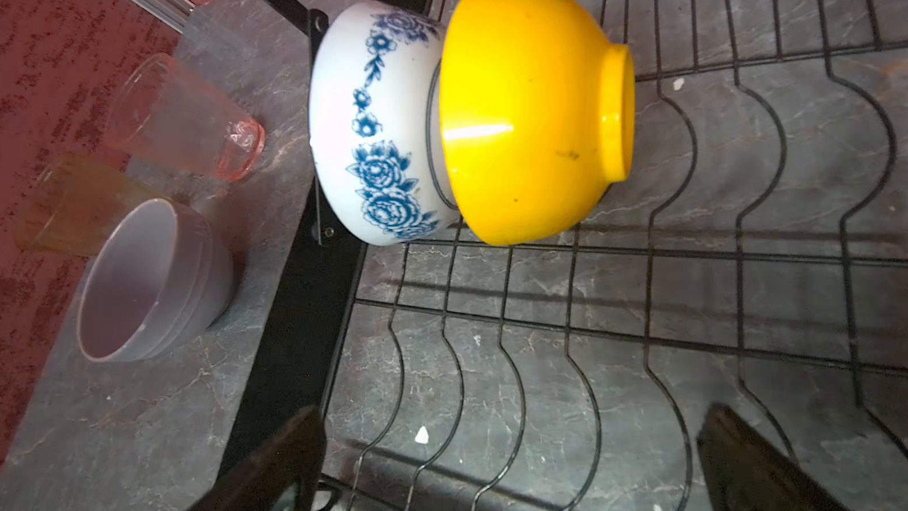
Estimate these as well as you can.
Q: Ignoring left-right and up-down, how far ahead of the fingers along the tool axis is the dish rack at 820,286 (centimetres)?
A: ~7.2 cm.
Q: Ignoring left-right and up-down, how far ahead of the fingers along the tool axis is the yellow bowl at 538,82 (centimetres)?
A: ~7.5 cm.
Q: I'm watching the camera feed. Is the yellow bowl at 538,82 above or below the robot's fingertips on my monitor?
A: Above.
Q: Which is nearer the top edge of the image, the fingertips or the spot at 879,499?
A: The fingertips.
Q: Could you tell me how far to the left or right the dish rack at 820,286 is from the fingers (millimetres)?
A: Right: 137 mm.
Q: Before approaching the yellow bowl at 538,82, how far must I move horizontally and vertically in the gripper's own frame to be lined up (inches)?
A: Right: 0.5 in / up: 2.6 in.
